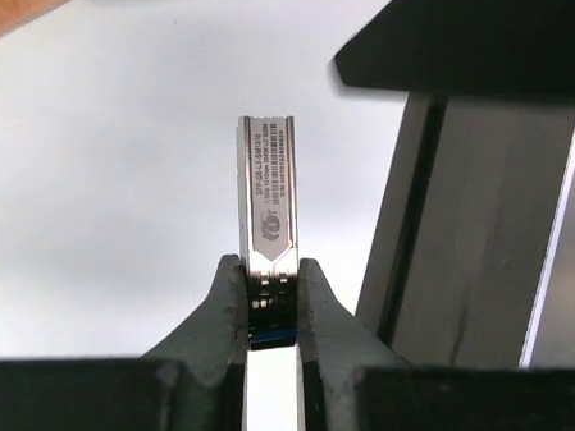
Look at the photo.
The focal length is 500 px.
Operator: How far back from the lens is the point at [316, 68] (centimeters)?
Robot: Around 39.1 centimeters.
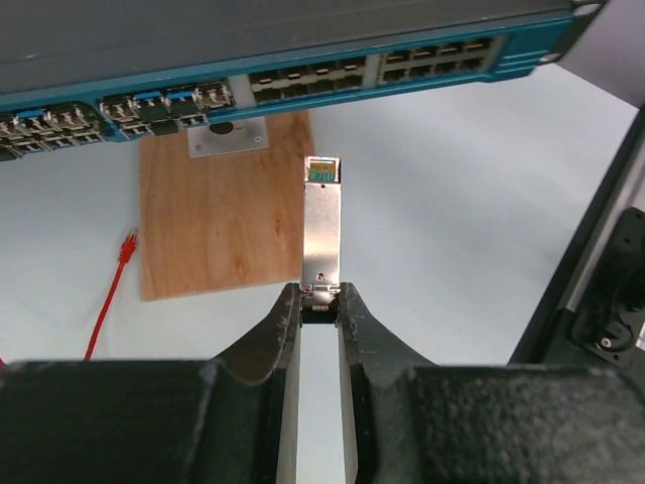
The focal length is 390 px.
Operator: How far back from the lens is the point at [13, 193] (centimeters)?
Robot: Around 47.2 centimeters.
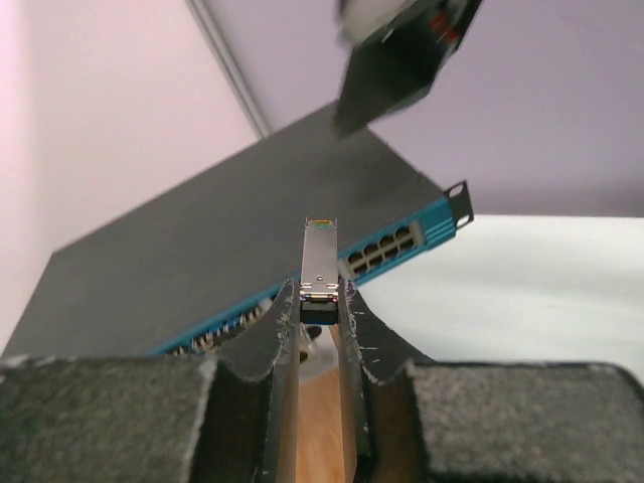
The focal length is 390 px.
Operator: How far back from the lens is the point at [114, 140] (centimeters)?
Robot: Around 61.0 centimeters.
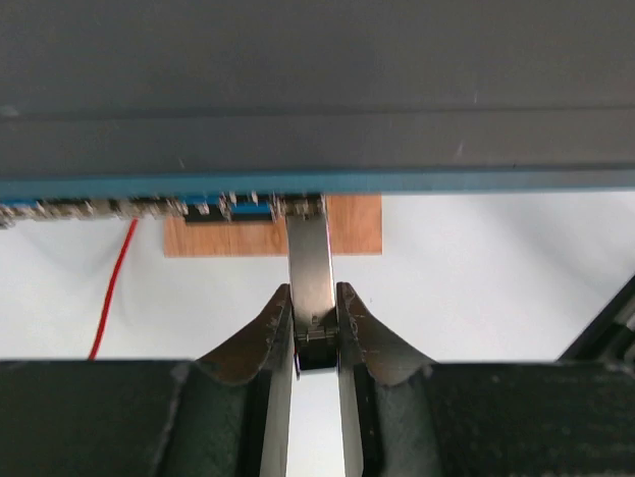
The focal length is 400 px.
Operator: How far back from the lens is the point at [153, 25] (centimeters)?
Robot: Around 10.5 centimeters.
